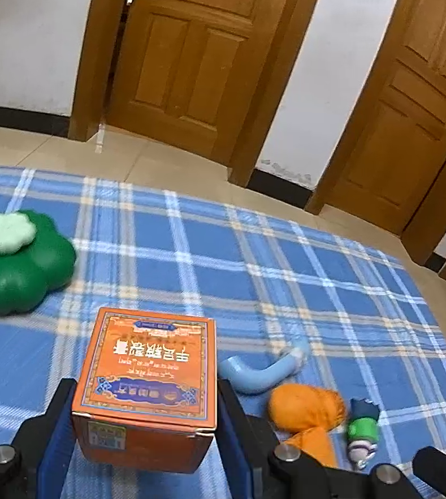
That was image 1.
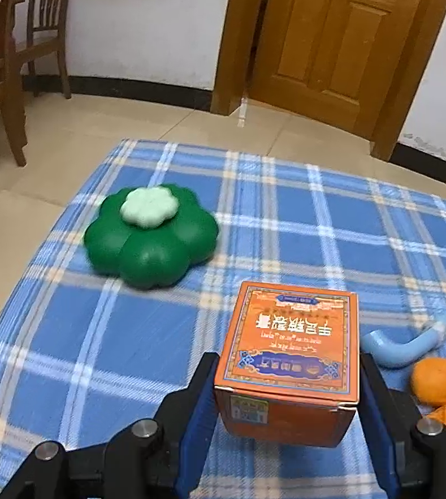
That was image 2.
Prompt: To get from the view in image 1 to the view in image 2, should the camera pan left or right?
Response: Left.

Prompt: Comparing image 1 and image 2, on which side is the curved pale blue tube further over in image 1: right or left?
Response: Left.

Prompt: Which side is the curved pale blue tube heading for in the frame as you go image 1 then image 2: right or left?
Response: Right.

